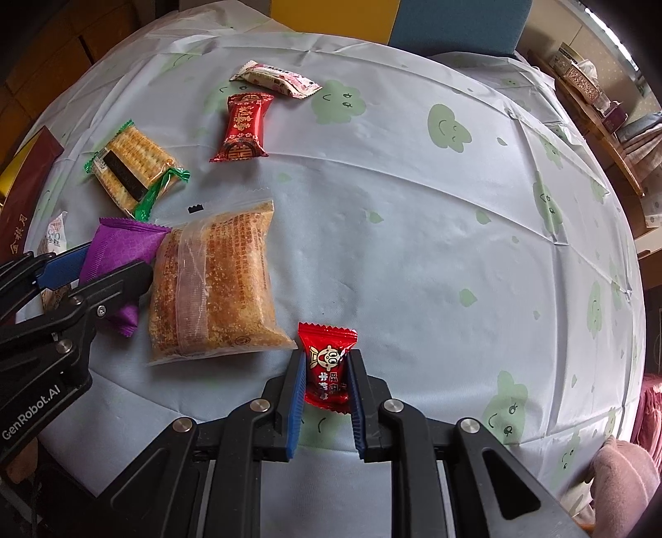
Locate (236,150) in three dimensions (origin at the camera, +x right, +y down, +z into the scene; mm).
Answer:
(-55, -87, 135)

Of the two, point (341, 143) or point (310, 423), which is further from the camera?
point (341, 143)

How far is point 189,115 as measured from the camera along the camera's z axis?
15.3 centimetres

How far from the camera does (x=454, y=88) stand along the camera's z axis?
0.190 m

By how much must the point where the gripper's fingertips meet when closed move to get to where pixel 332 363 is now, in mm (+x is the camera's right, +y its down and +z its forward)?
(3, -2, -14)

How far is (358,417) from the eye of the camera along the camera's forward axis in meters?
0.077

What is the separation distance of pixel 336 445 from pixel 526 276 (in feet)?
0.571

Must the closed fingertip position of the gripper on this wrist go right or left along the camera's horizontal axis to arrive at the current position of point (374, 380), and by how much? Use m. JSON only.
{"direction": "right", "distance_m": 0.019}

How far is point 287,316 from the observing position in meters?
0.127

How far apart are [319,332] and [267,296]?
3.0 centimetres

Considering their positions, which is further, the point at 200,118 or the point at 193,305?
the point at 200,118

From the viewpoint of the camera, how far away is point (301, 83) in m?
0.161

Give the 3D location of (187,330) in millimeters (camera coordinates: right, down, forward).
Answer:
(-59, 18, 98)

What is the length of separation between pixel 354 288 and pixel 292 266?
0.035m

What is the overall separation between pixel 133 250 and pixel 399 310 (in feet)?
0.479

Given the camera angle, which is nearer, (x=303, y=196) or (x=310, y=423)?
(x=310, y=423)

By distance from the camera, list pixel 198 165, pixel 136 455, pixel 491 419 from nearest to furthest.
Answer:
1. pixel 136 455
2. pixel 491 419
3. pixel 198 165

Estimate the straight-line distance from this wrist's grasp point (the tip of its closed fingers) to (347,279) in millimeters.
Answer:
43

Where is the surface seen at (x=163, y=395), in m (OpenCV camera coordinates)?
(-0.088, 0.058, 0.109)

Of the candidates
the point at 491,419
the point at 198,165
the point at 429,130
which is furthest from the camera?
the point at 429,130

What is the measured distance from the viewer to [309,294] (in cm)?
13.1

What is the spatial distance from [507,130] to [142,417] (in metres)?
0.399

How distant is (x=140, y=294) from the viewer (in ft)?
0.353

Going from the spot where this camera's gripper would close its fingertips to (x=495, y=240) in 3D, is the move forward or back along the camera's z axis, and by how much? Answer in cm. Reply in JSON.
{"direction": "forward", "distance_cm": 2.1}

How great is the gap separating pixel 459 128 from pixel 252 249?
212 mm

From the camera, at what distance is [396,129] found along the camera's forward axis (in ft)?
0.540

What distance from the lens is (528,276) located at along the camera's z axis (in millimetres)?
147
